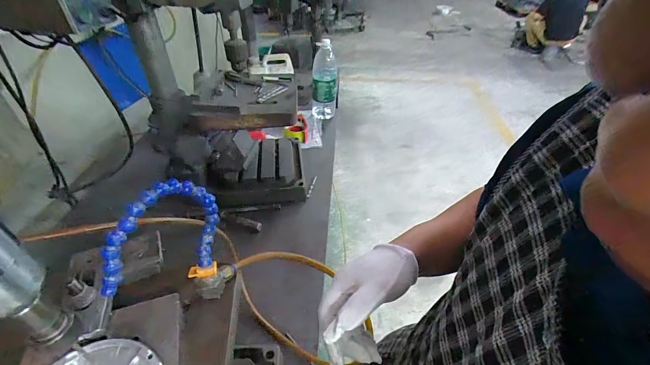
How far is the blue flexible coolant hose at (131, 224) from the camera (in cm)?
32.0
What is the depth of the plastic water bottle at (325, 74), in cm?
132.4
